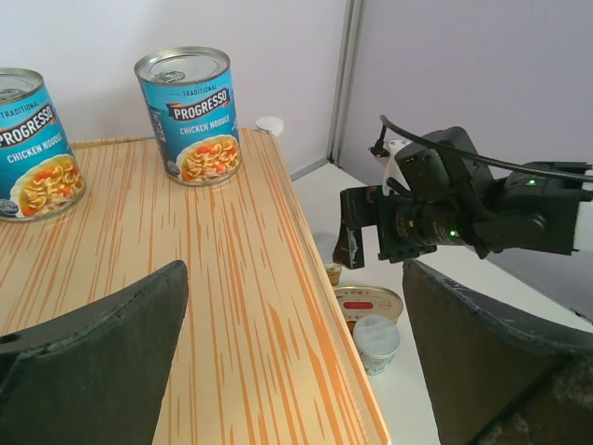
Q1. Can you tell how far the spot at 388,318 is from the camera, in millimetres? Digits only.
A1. 585

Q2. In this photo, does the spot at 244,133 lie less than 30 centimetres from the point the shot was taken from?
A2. Nope

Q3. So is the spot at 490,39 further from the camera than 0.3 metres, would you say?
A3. Yep

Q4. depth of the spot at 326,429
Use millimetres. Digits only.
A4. 205

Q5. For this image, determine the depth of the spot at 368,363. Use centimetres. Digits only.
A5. 53

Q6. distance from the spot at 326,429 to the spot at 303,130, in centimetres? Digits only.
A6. 75

